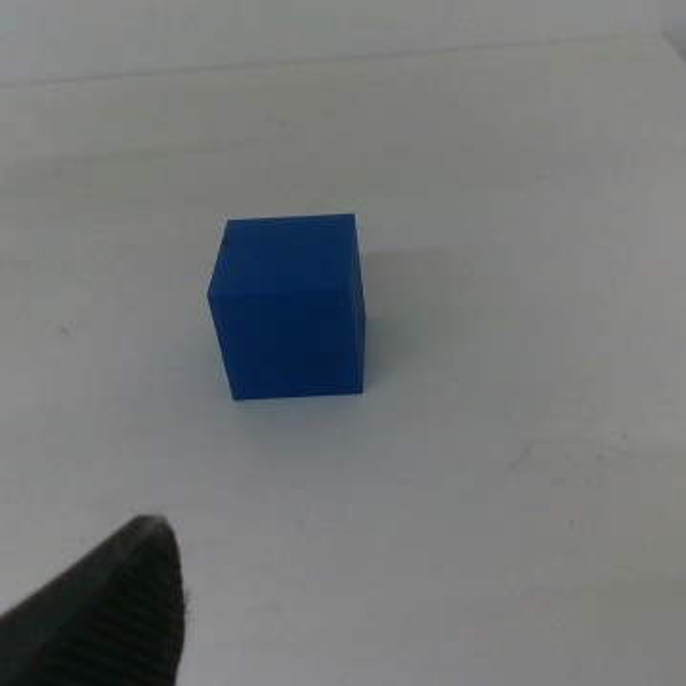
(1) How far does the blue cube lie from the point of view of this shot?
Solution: The camera depth at the blue cube is 30.4 cm.
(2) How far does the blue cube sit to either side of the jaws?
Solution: Relative to the jaws, the side-to-side position of the blue cube is 4.5 cm left.
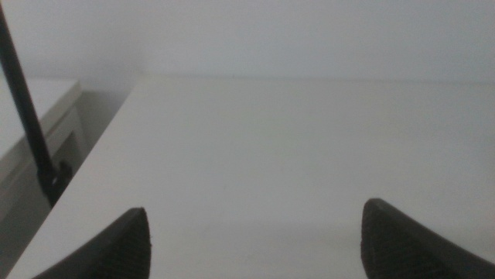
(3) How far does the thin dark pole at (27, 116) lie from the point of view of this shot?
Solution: The camera depth at the thin dark pole at (27, 116) is 42.7 cm.
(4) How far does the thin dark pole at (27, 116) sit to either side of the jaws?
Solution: Relative to the jaws, the side-to-side position of the thin dark pole at (27, 116) is 27.1 cm left.
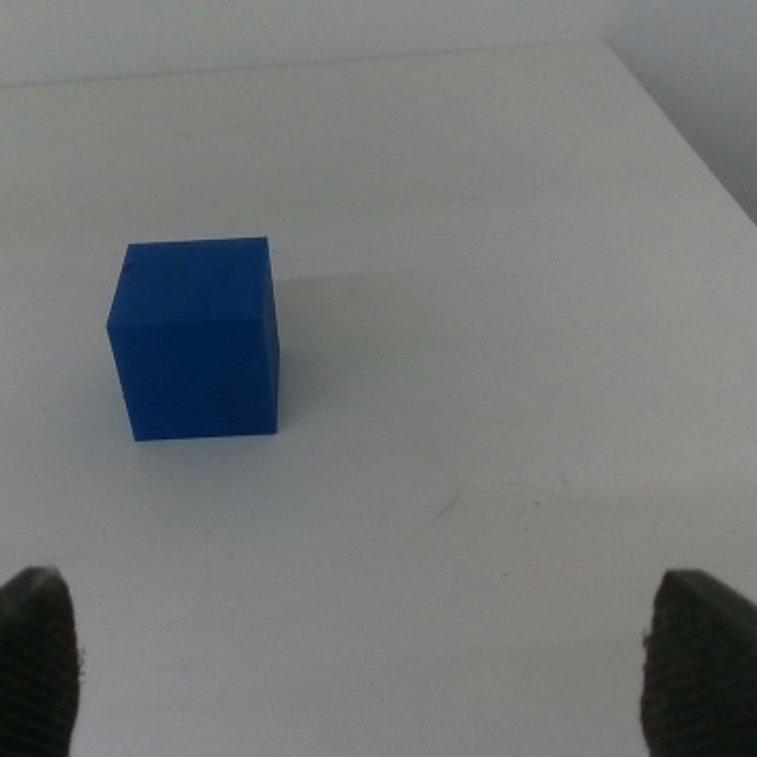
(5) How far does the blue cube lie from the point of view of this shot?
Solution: The camera depth at the blue cube is 30.3 cm.
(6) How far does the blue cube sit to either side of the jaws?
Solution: Relative to the jaws, the side-to-side position of the blue cube is 4.5 cm left.
